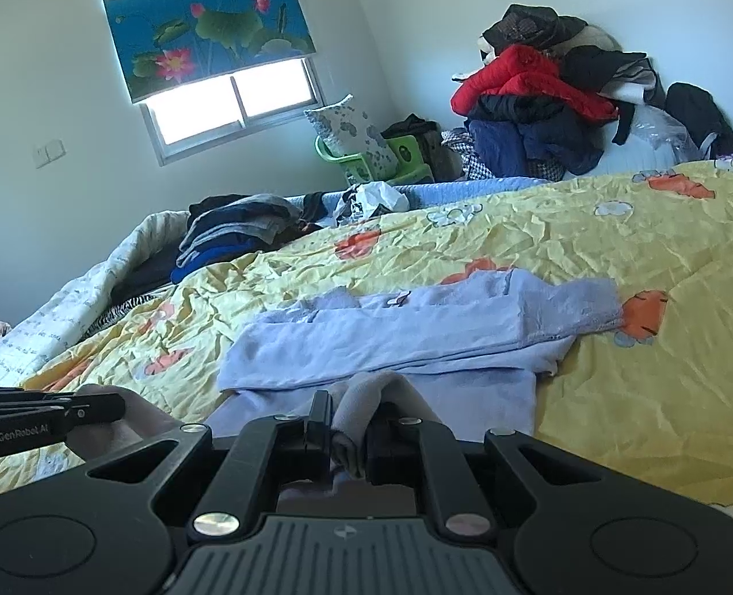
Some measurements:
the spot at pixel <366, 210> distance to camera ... 1.014 metres
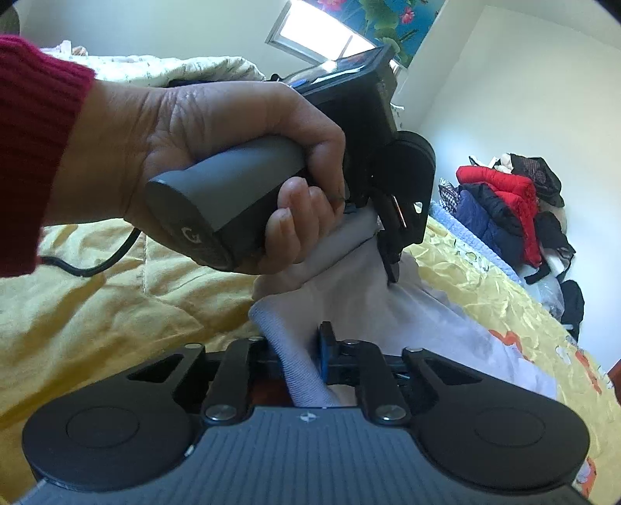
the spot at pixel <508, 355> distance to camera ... 0.260 metres
